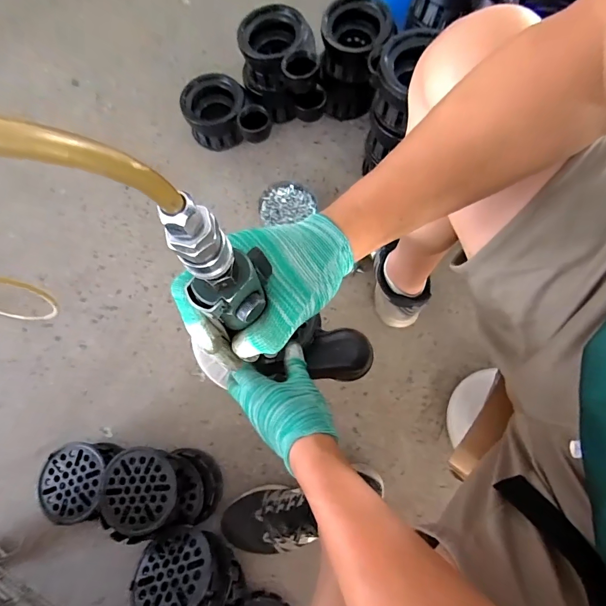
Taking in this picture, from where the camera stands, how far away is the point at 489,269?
0.427 metres

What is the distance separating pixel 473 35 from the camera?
348 mm

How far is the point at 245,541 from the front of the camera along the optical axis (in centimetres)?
60.8

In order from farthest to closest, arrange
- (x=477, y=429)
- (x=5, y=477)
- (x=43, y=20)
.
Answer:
(x=43, y=20) → (x=5, y=477) → (x=477, y=429)

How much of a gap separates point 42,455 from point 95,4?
114.3 centimetres

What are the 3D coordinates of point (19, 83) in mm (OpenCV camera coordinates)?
(-719, -555, 929)

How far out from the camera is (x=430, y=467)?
2.269 feet

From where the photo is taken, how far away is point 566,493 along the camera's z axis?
322mm

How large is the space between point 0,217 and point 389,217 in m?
0.934

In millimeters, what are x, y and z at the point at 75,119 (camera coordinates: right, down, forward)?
(-572, -460, 924)

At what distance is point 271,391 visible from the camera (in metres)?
0.377

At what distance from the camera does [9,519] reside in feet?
2.110

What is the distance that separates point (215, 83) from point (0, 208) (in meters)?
0.568

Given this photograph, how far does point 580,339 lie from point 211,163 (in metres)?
0.817

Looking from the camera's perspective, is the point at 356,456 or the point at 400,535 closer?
the point at 400,535

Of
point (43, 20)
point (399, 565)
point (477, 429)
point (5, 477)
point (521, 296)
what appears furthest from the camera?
point (43, 20)

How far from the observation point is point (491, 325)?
48.3 centimetres

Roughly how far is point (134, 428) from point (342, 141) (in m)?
0.798

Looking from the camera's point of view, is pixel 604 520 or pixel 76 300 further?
pixel 76 300

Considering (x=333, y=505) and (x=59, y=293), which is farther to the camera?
(x=59, y=293)

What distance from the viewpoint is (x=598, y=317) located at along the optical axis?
0.348 m

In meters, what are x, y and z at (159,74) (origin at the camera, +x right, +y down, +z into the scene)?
(-0.382, -0.606, 0.991)

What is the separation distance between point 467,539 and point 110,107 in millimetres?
1138
